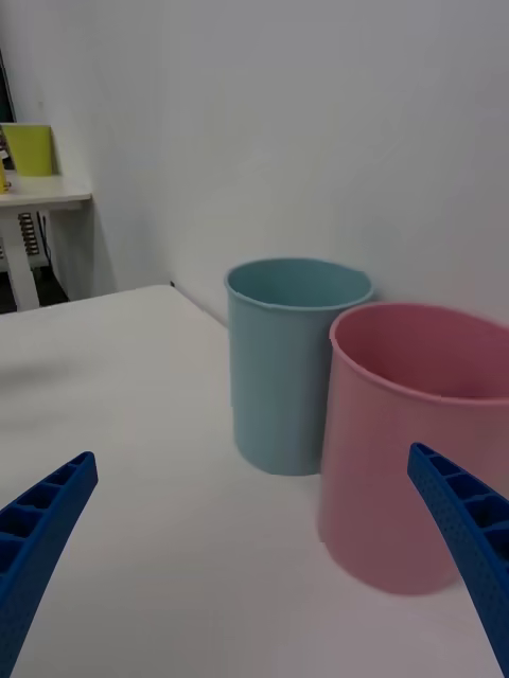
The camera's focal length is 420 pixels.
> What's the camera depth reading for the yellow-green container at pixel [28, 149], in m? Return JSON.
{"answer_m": 1.896}
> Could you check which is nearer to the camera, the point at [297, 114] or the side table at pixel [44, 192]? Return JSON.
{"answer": "point at [297, 114]"}
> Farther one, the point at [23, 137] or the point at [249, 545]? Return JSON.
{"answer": "point at [23, 137]"}
